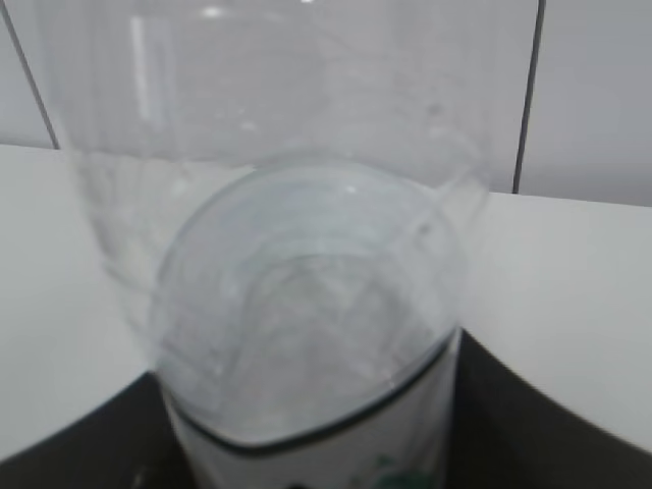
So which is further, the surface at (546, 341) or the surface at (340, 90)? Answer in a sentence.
My answer is the surface at (340, 90).
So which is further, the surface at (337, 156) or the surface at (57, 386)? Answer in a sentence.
My answer is the surface at (337, 156).
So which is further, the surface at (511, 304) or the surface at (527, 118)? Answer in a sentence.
My answer is the surface at (527, 118).
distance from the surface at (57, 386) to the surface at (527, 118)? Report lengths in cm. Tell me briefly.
Roughly 30.9 centimetres in a straight line.
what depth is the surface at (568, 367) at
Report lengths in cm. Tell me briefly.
Roughly 22.1 centimetres.
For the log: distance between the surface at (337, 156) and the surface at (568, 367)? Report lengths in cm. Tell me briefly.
Somewhere around 19.0 centimetres.
